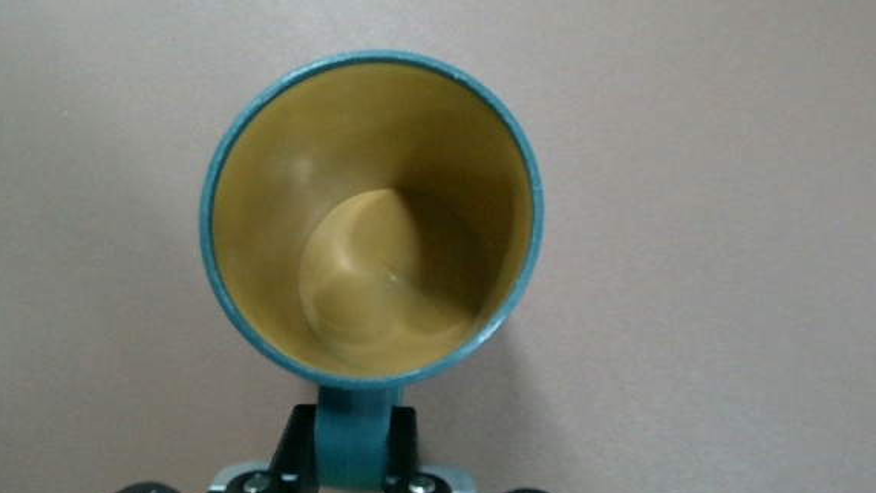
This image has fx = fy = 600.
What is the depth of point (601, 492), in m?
0.203
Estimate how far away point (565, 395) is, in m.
0.213
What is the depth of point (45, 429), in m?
0.230
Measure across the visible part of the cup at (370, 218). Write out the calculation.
True size ≈ 7.8 cm
Edges: (268, 357), (473, 80)
Apparent size = √((473 - 268)² + (357 - 80)²) = 345 px
